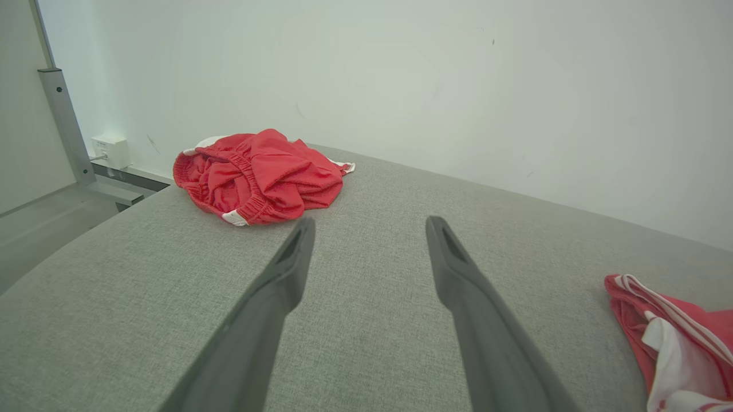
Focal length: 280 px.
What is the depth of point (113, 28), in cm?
65.1
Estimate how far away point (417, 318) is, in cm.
22.8
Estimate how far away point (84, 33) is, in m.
0.657
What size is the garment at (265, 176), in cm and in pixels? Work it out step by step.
Actual size ≈ 22.9 cm
Edges: (183, 188), (354, 164)
Size in pixels = sqrt((354 - 183)^2 + (188 - 164)^2) = 173 px
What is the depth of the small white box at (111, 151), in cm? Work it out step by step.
Actual size ≈ 10.0 cm
Edges: (107, 134), (115, 168)
Size in pixels = sqrt((115 - 107)^2 + (168 - 134)^2) = 35 px
Distance from the camera = focal length * actual size / size in pixels = 280 * 10.0 / 35 = 80.0 cm
